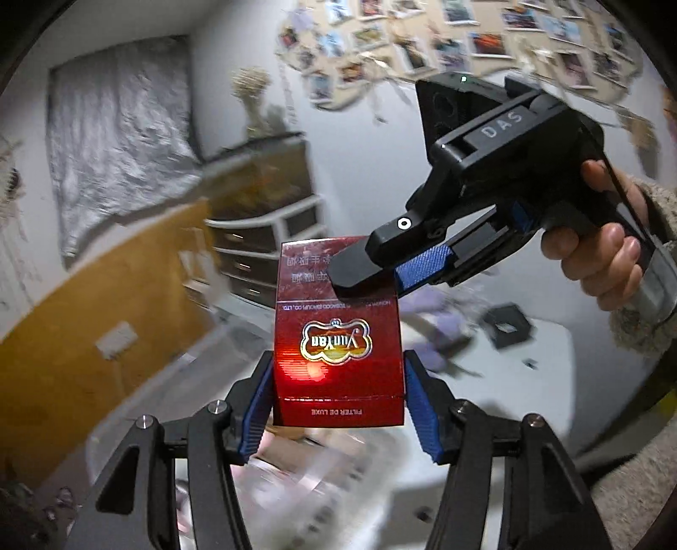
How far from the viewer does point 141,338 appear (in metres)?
0.80

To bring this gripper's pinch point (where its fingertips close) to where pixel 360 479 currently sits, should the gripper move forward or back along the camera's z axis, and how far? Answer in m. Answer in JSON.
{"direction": "forward", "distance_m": 0.205}

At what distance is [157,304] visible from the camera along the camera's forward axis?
84.8 centimetres

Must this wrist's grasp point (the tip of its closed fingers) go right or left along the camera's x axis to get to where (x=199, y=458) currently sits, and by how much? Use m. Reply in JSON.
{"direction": "left", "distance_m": 0.038}

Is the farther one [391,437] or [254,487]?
[391,437]

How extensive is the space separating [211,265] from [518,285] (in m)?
0.94

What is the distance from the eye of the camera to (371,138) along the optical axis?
0.56 meters

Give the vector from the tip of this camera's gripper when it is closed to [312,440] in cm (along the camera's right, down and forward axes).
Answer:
(-3.7, 19.8, 22.3)

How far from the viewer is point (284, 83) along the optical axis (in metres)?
0.57

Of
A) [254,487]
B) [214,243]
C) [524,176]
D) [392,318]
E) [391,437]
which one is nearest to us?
[524,176]

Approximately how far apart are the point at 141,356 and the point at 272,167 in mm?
873

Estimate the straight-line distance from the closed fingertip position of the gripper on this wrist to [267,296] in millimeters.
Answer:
646

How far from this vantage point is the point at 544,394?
366mm

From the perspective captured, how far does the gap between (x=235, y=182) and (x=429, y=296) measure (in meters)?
0.55

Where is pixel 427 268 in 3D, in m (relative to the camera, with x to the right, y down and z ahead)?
(0.044, -0.010, 0.120)

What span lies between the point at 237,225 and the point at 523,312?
80.0 cm

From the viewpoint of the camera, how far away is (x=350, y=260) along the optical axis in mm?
117

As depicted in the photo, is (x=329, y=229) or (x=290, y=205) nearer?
(x=290, y=205)

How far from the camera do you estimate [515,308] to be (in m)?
0.54

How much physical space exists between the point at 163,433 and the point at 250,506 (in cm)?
36.7

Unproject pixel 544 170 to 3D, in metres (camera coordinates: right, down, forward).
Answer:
(0.085, -0.049, 0.072)

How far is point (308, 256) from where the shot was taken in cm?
13.2

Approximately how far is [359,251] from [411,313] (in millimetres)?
391

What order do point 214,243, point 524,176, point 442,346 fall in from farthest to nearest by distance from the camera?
point 214,243, point 442,346, point 524,176

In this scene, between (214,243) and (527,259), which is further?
(214,243)

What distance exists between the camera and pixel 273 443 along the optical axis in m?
0.35

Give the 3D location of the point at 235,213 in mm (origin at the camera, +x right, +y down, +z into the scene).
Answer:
(-281, -215, 667)
